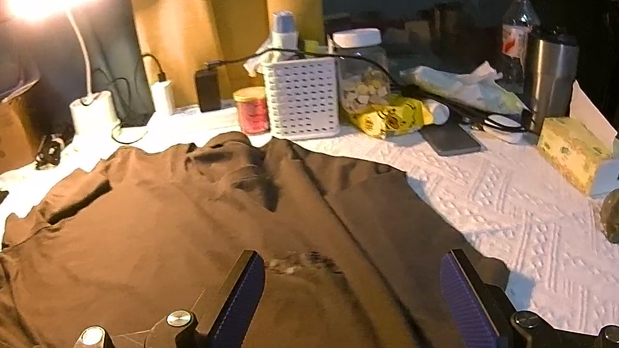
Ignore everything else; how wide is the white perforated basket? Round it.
9 cm
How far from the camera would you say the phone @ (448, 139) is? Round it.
43 cm
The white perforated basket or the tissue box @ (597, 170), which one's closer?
the tissue box
